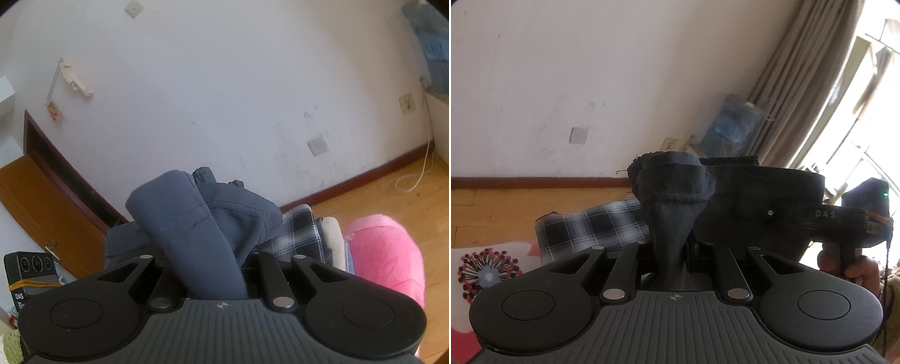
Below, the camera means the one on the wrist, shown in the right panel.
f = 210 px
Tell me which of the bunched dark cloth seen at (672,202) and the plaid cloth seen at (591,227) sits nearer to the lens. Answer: bunched dark cloth
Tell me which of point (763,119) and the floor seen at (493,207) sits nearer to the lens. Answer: floor seen at (493,207)
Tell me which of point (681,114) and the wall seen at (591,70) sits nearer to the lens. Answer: wall seen at (591,70)
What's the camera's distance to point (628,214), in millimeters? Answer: 320
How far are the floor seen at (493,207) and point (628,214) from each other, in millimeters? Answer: 890
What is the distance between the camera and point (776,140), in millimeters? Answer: 1056
